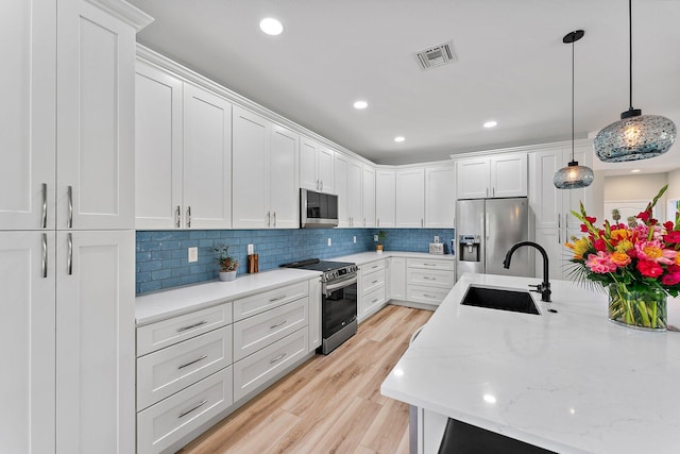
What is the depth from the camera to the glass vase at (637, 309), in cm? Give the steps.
Edges: (608, 301), (667, 313)
Actual size across the line of sight ≈ 26.1 cm
Size in the image = sqrt((667 - 608)^2 + (313 - 301)^2) = 60 px
Focal length ≈ 280 px
Distance from the camera = focal length * actual size / size in the image = 280 * 26.1 / 60 = 121.8 cm
